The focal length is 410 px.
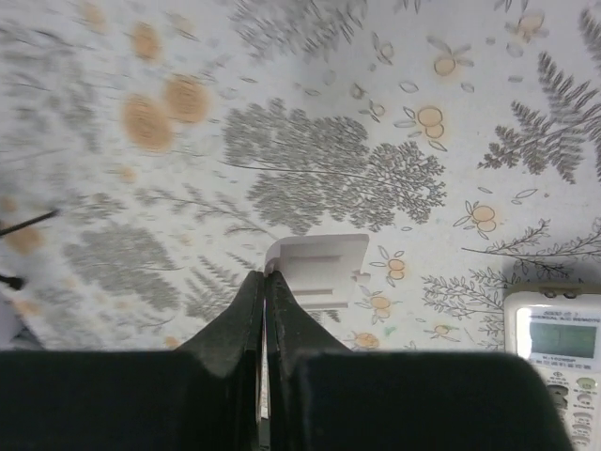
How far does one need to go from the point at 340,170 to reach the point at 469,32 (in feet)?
0.297

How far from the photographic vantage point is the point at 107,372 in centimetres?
3.1

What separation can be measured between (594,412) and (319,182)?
0.202 m

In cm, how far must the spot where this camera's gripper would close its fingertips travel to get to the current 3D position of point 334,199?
11.0

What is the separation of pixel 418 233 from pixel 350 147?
6.4cm

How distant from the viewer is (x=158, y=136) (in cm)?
26.8

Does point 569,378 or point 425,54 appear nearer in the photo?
point 425,54

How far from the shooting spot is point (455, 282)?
0.823 ft

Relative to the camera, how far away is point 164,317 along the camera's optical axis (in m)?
0.398

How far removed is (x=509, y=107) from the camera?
188 millimetres

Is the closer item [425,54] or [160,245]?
[425,54]

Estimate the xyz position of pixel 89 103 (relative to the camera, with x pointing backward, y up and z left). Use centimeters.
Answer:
(-27.3, 8.5, 14.8)

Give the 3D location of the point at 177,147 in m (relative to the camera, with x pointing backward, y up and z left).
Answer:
(-0.268, 0.052, 0.083)

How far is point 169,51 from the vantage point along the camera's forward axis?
0.229 meters

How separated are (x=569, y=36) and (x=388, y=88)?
2.82 inches

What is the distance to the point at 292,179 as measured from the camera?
0.250 metres

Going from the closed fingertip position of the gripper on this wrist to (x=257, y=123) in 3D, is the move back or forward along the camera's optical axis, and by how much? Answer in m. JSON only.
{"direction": "forward", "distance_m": 0.087}

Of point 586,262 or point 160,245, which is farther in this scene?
point 160,245

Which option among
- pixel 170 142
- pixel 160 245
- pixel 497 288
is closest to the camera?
pixel 497 288

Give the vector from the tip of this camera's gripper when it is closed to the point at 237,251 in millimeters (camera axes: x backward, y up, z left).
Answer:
(-156, 0, 35)

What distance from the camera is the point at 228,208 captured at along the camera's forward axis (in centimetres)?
28.2

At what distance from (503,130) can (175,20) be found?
0.581 ft

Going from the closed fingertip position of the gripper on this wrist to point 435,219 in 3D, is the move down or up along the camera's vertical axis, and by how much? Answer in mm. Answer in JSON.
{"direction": "up", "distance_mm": 23}

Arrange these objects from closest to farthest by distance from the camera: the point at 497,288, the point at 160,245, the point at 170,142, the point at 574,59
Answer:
the point at 574,59 → the point at 497,288 → the point at 170,142 → the point at 160,245

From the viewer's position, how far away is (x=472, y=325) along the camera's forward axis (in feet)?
0.869

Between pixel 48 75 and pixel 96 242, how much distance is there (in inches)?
6.12

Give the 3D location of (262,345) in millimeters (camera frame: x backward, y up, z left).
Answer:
(-90, -27, 9)
